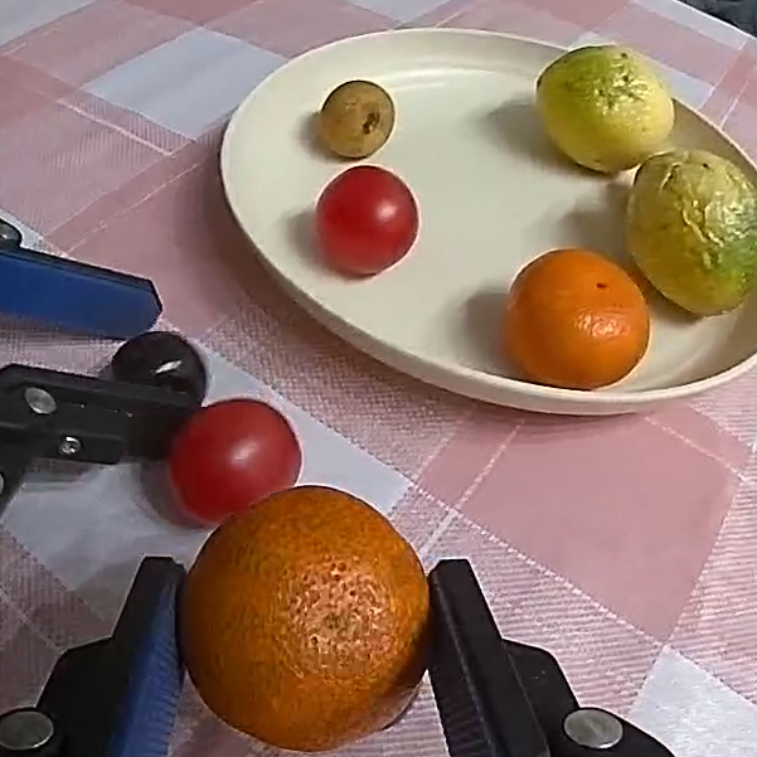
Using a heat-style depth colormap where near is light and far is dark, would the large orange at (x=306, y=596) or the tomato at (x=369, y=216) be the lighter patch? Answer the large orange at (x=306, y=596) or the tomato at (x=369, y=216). The large orange
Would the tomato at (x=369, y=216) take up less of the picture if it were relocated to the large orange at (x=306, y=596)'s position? No
